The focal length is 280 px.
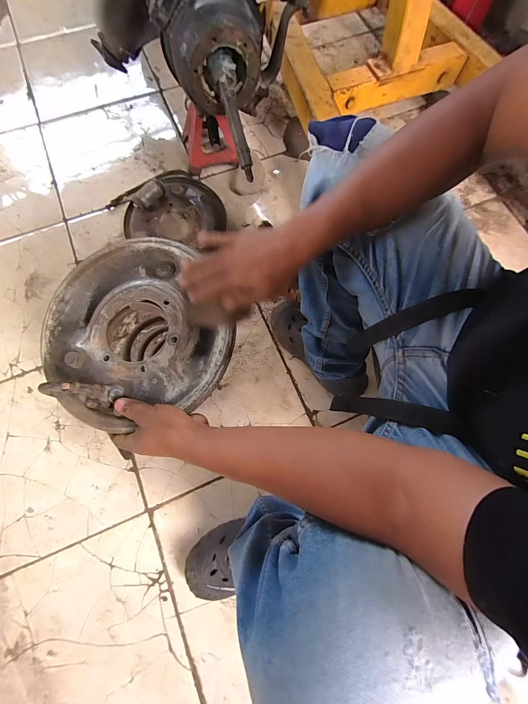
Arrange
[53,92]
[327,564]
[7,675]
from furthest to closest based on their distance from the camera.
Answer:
[53,92]
[7,675]
[327,564]

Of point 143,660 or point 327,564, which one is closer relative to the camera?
point 327,564

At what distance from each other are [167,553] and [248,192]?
938 mm

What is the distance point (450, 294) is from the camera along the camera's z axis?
1.126ft

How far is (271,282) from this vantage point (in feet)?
1.140

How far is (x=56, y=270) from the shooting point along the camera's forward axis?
744mm

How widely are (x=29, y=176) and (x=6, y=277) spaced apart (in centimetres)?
33.3

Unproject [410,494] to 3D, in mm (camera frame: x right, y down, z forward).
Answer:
(113, 110, 217)

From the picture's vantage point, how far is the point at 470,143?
0.264 m

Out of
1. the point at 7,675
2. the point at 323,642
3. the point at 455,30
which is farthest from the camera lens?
the point at 455,30

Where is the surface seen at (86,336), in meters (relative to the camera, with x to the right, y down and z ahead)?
(-0.251, -0.021, 0.399)

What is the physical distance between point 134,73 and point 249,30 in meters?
0.726

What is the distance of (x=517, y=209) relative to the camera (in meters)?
0.824

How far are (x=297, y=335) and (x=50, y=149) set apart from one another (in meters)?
0.953

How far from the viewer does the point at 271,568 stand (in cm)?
26.0

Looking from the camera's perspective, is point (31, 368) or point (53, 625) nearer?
point (53, 625)

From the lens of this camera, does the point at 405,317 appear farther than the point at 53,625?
No

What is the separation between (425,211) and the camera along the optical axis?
14.06 inches

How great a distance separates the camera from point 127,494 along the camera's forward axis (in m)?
0.613

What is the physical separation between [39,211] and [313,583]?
1.063 meters

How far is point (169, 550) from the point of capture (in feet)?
1.932

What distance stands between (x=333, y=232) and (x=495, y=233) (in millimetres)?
786

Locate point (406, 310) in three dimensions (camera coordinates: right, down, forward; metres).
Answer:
(0.183, -0.054, 0.362)
